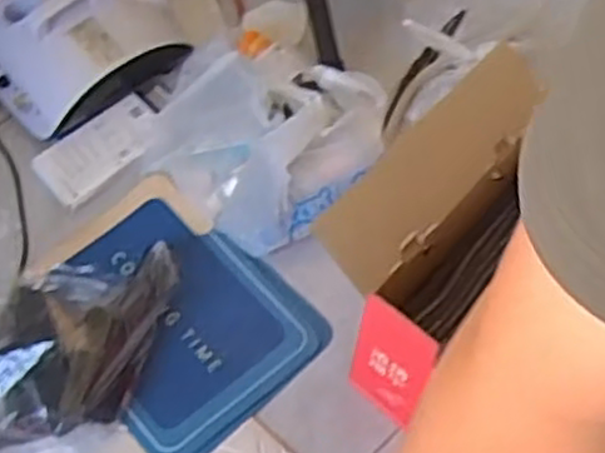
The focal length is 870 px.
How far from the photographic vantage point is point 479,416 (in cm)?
32.3

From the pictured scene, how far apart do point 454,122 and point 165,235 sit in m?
0.47

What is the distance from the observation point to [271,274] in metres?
1.28

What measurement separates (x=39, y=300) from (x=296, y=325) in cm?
35.3

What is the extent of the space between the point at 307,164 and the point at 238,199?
4.48 inches

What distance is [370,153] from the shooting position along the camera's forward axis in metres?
1.36

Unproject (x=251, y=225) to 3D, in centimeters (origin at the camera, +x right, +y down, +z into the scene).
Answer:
(-7.5, -0.1, 127.0)

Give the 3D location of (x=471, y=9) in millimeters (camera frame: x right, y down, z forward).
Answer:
(290, -374, 1536)

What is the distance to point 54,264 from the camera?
4.138 feet

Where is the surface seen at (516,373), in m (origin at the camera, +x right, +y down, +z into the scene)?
(0.074, 0.051, 0.306)

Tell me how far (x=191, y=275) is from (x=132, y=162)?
217mm

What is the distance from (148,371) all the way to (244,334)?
0.14 metres

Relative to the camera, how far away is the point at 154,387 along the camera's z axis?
1174mm

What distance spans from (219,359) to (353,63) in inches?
26.20

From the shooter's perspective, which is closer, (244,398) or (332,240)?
(332,240)

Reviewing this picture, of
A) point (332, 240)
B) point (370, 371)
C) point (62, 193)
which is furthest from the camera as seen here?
point (62, 193)

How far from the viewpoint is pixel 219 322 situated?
4.024 feet

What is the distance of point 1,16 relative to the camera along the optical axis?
137.9 centimetres

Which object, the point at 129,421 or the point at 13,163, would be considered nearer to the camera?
the point at 129,421

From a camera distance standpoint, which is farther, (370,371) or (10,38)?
(10,38)

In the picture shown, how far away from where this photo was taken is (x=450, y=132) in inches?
41.83

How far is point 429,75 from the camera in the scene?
143.7cm

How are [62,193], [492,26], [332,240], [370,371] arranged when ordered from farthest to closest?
[492,26], [62,193], [370,371], [332,240]
